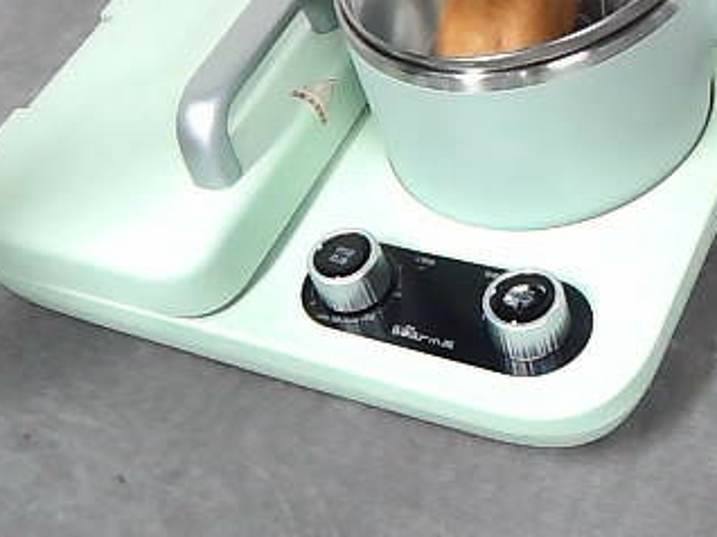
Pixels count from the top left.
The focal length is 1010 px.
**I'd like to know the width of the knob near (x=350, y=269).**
I'd estimate 3.2 centimetres.

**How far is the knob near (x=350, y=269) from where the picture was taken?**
43.5 centimetres, roughly.

